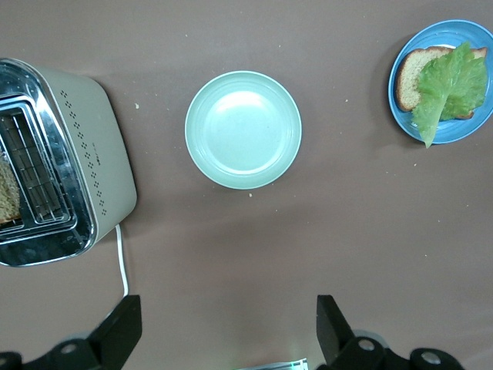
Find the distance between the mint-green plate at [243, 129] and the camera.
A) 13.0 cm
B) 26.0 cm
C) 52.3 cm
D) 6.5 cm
C
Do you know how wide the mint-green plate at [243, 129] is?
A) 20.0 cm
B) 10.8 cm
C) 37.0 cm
A
